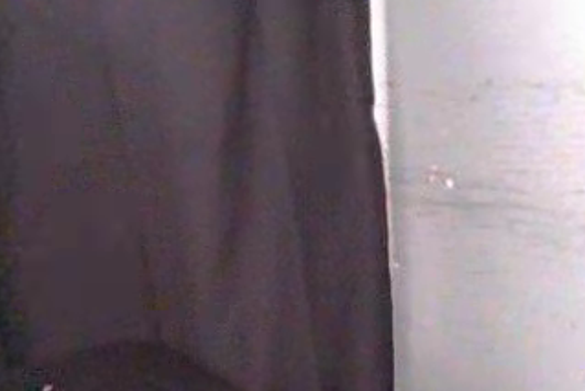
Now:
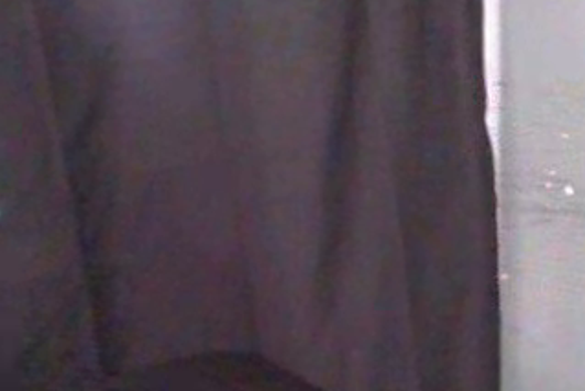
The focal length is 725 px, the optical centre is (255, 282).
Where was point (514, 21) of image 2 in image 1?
[399, 22]
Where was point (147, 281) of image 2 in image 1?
[48, 272]
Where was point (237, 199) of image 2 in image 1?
[136, 191]
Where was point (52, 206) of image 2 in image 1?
out of view
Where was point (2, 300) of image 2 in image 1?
out of view
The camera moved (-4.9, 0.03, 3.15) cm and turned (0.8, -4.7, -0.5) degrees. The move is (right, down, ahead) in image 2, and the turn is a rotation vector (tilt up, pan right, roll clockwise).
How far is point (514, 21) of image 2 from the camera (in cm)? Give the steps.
Match in image 1: (399, 22)
Lens distortion: small
With the camera's turn undone = (399, 22) rotated by (-0.8, 4.7, 0.5) degrees = (463, 30)
Parallax in x = 463 - 514 = -51 px
Pixels from centre = 463 - 255 = 208 px
Depth = (focal length * move right - pixels from centre * move ahead) / parallax = (725 * (-4.9) - 208 * 3.15) / (-51) = (-3552.5 - 655.2) / (-51) = -4207.7 / (-51) = 82.5 cm
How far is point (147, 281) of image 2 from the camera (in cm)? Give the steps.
Match in image 1: (48, 272)
Lens distortion: small
With the camera's turn undone = (48, 272) rotated by (-0.8, 4.7, 0.5) degrees = (111, 281)
Parallax in x = 111 - 147 = -36 px
Pixels from centre = 111 - 255 = -144 px
Depth = (focal length * move right - pixels from centre * move ahead) / parallax = (725 * (-4.9) - (-144) * 3.15) / (-36) = (-3552.5 - (-453.6)) / (-36) = -3098.9 / (-36) = 86.1 cm
